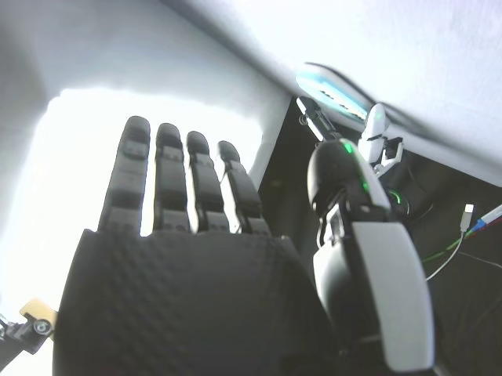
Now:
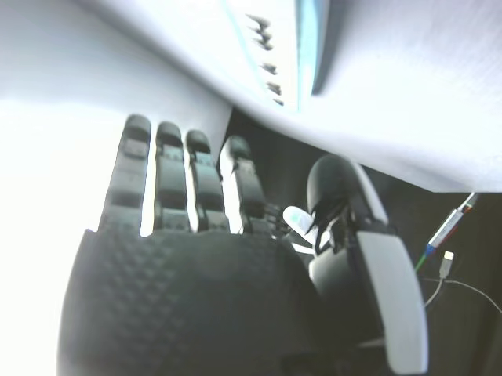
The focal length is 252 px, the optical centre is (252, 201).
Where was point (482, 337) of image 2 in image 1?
out of view
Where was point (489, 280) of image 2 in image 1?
out of view
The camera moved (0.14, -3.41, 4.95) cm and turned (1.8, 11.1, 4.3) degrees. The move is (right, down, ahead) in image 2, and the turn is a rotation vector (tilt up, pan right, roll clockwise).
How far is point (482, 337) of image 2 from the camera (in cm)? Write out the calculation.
In image 1: out of view, so can't triangulate
Estimated depth ~ 79.7 cm
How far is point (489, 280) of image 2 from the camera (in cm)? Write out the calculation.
In image 1: out of view, so can't triangulate
Estimated depth ~ 76.2 cm
